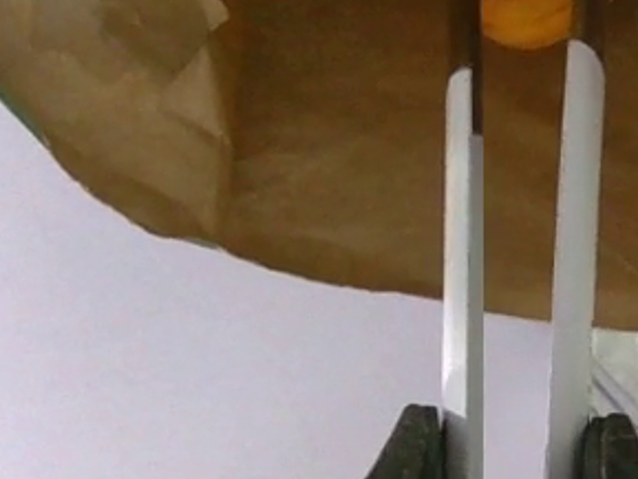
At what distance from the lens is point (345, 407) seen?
64.3 cm

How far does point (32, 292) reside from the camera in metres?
0.602

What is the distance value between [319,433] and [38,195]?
220 mm

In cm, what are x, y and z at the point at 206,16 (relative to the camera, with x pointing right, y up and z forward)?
(-2.0, 4.3, 20.0)

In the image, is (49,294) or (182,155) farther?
(49,294)

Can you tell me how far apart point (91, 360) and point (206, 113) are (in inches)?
17.24

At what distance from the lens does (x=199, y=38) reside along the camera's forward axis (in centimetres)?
19.9

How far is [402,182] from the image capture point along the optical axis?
0.213m

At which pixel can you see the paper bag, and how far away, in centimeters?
(323, 58), 22.2 centimeters

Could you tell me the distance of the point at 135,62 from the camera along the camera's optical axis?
197 mm

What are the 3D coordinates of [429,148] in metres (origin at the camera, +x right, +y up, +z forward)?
(0.025, 0.020, 0.215)

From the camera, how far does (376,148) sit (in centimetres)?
21.6

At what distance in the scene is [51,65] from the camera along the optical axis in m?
0.194

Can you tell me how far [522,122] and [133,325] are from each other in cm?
43.9

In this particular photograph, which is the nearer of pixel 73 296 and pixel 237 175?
pixel 237 175

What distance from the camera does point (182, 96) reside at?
0.201 meters
